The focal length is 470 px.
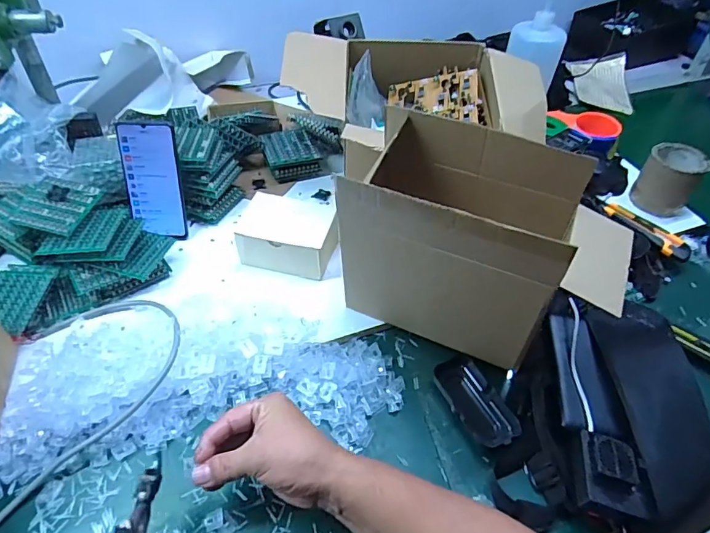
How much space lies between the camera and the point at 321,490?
39.8 centimetres

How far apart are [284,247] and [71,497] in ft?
1.141

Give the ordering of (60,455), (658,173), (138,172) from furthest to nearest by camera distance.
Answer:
1. (658,173)
2. (138,172)
3. (60,455)

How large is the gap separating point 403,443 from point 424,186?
295mm

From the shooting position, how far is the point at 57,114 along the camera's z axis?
651 mm

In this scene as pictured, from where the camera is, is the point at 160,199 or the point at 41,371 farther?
the point at 160,199

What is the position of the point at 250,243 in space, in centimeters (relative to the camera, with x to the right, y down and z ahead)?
(-13.7, -3.0, 61.1)

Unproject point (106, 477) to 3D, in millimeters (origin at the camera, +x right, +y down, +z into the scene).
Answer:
(-252, 214, 474)

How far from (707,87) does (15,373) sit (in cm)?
153.6

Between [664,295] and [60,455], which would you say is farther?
[664,295]

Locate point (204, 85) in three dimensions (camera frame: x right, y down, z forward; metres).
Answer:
(-0.311, -0.373, 0.963)

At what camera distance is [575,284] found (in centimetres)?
43.0

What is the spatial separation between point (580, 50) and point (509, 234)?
0.945 m

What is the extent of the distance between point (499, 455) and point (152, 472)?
33.8cm

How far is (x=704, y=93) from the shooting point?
118.3 centimetres

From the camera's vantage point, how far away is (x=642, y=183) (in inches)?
29.92

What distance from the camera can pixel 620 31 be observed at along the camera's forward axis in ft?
3.730

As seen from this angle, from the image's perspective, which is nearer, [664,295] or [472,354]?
[472,354]

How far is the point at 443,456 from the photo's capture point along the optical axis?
0.503 metres

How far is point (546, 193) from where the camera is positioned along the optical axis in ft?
1.623

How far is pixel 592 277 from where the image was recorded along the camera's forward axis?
0.436 metres

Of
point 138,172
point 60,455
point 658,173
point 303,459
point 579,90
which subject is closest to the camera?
point 303,459

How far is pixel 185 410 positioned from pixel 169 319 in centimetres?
11.0
